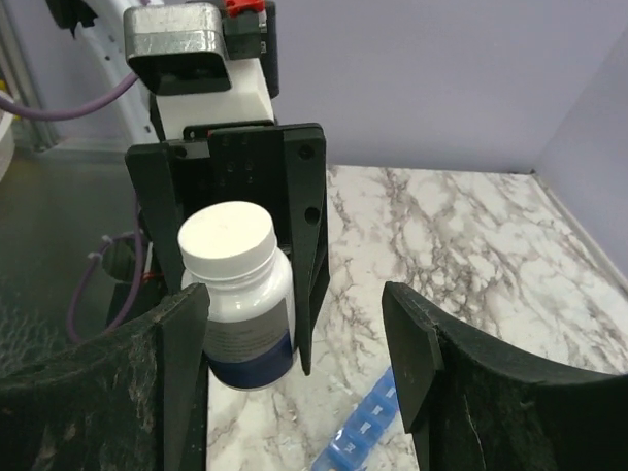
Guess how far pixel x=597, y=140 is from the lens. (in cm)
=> approx. 80.3 centimetres
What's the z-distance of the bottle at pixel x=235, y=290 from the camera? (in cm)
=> approx. 16.3 centimetres
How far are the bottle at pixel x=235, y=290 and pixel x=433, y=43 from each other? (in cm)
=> approx. 70.4 centimetres
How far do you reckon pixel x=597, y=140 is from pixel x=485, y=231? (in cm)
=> approx. 30.8 centimetres
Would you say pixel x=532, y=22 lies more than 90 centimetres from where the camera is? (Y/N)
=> N
